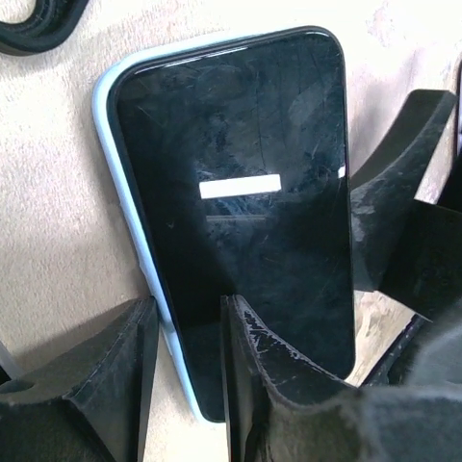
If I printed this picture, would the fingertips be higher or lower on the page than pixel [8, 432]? Higher.
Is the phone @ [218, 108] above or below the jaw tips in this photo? Above.
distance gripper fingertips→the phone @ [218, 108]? 6.8 centimeters.
